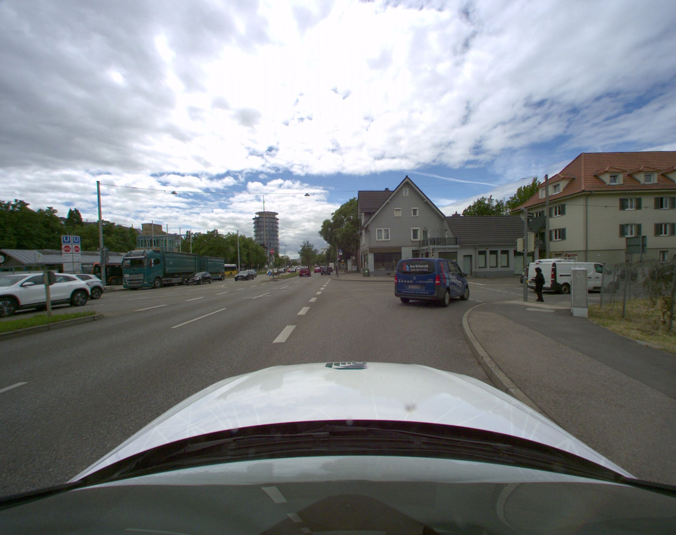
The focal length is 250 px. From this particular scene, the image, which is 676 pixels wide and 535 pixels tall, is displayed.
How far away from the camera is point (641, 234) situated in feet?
90.3

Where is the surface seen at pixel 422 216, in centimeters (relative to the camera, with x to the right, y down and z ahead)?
(986, -601, 3133)

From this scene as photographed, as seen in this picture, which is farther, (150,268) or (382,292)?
(150,268)

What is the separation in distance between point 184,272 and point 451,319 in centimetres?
3212

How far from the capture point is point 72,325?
686 centimetres

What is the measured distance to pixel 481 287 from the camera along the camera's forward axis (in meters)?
18.5

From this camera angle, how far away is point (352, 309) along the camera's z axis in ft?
29.7

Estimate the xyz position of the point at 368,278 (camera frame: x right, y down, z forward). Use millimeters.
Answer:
(2798, 1309, 27612)

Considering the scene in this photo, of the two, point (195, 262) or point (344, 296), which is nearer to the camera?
point (344, 296)

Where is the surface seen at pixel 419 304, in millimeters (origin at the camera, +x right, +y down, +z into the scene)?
(3077, 1535, 10161)

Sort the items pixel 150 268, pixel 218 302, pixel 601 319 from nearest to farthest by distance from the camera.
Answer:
1. pixel 601 319
2. pixel 218 302
3. pixel 150 268

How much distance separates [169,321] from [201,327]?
1573mm

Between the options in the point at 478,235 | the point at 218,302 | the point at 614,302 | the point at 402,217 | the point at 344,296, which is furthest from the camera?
the point at 402,217

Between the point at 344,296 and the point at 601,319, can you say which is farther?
the point at 344,296

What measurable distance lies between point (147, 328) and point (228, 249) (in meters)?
75.8

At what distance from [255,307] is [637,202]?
40.5 m

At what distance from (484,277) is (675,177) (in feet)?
79.6

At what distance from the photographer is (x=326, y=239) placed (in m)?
50.3

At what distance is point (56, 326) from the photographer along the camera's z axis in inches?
258

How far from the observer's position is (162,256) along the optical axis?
26630 millimetres

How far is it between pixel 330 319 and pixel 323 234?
44926 mm

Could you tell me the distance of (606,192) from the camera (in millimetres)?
27021

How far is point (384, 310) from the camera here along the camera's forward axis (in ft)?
28.6
